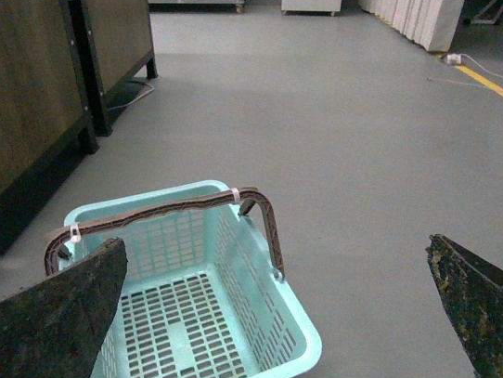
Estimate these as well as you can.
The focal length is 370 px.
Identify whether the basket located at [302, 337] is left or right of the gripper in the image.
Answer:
Right.
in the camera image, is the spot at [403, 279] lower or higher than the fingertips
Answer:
Lower.
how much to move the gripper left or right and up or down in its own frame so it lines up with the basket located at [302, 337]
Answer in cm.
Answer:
6.6 cm right, 31.1 cm down.
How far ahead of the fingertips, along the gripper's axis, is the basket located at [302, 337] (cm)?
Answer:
19.1 cm.
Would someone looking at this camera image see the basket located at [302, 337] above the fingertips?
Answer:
No.
